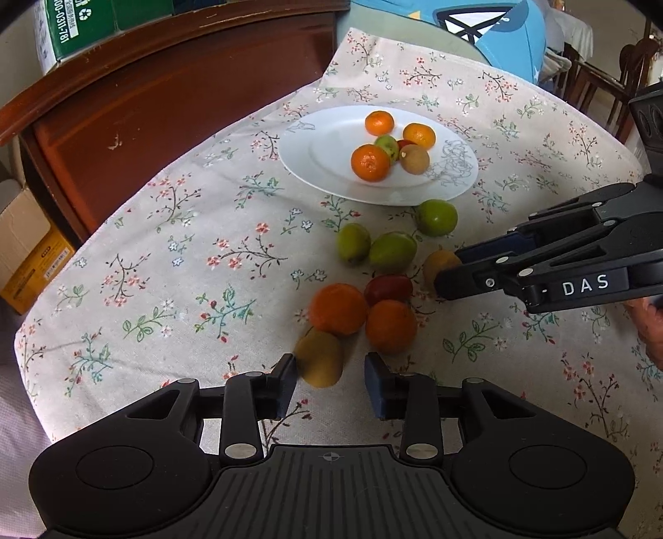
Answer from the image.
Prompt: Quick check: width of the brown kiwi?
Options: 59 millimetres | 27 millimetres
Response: 27 millimetres

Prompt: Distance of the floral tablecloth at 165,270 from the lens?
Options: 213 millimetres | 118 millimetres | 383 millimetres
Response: 213 millimetres

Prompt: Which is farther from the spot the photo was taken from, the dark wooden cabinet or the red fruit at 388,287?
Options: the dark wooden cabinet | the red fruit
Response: the dark wooden cabinet

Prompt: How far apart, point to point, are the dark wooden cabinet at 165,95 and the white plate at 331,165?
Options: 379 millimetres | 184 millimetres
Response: 184 millimetres

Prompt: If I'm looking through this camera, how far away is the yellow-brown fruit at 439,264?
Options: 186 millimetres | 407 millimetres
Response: 186 millimetres

